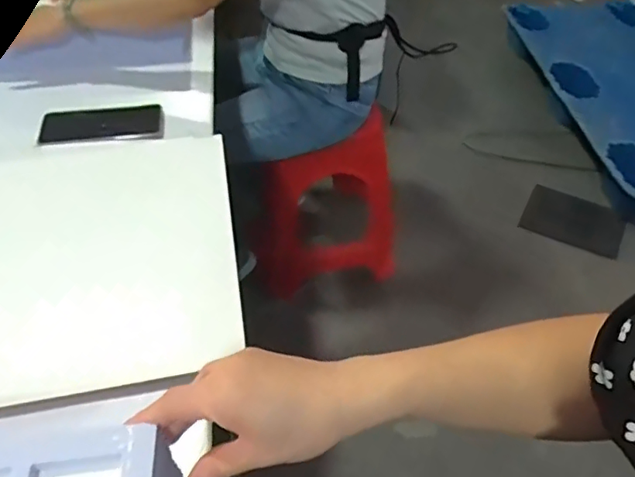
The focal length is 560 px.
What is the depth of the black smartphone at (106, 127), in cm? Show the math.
Opposite edges: (40, 128), (162, 120)
Real span across the view ≈ 17.1 cm
Span in the image = √((162 − 40)² + (128 − 120)²) = 122 px
Distance = focal length × real span ÷ span in the image = 560 × 17.1 ÷ 122 = 78.5 cm
